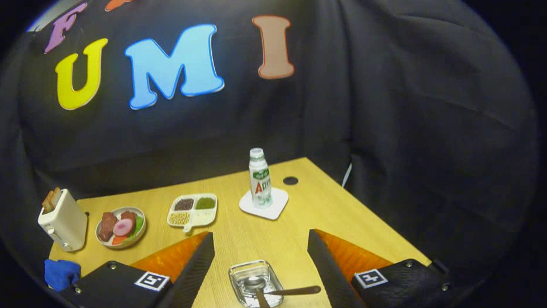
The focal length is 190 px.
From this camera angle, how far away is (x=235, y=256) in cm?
36.3

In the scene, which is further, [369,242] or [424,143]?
[424,143]

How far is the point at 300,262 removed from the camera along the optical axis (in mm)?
346

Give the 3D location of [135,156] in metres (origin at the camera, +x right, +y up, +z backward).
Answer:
(-0.480, -0.004, -0.546)

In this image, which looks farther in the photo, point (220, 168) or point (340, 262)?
point (220, 168)

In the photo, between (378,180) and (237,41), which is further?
(378,180)

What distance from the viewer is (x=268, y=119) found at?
27.06 inches

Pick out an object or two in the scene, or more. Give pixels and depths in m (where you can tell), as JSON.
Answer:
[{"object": "table", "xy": [305, 216], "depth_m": 0.484}, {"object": "small clear glass dish", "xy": [254, 284]}, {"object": "blue cloth", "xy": [61, 273]}, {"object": "white coaster", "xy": [273, 211], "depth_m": 0.501}, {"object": "toaster", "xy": [62, 221]}, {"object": "bottle", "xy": [259, 178], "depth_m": 0.472}]

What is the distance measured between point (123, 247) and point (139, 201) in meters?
0.22

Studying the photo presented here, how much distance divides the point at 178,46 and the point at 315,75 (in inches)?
19.53

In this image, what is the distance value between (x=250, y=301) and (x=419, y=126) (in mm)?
721

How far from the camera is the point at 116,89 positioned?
423mm

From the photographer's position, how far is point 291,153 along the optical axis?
798 mm

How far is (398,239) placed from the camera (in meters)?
0.37

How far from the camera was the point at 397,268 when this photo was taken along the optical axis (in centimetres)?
6.7

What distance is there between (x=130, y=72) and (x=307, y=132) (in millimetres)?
699

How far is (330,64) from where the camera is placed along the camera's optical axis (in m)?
0.64

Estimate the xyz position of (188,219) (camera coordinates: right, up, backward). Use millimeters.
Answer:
(-230, -203, -456)
